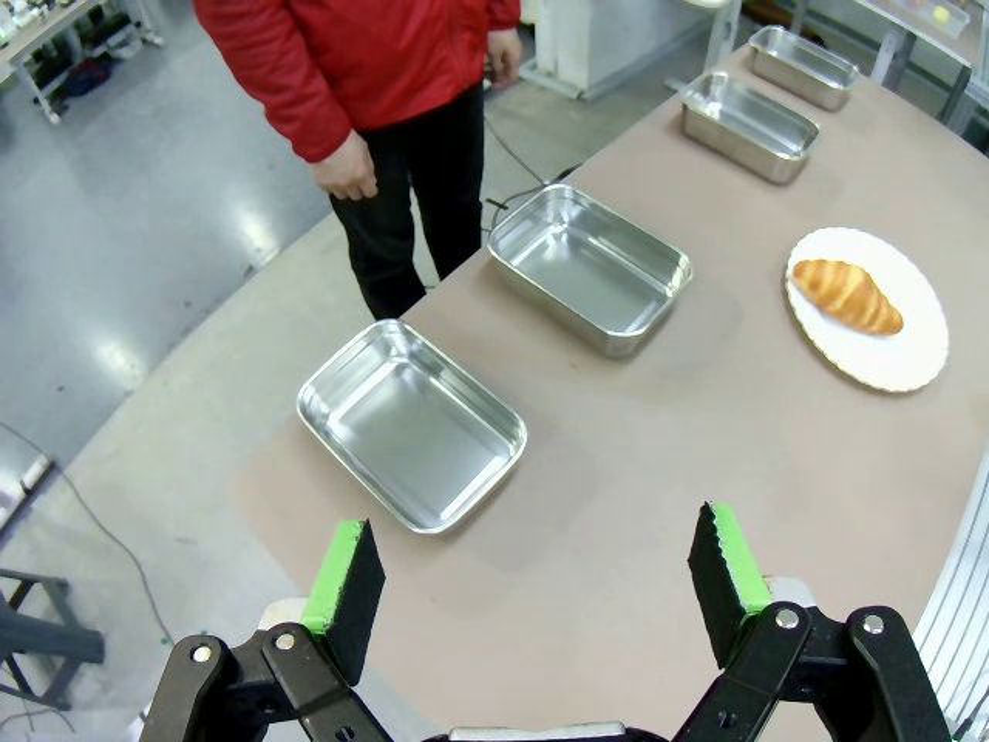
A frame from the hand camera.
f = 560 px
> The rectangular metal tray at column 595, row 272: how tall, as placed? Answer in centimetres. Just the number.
5.7
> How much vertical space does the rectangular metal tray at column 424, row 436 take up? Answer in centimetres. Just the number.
5.0
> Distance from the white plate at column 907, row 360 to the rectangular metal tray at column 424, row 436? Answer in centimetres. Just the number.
52.6
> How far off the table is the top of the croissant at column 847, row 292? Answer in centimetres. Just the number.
5.1
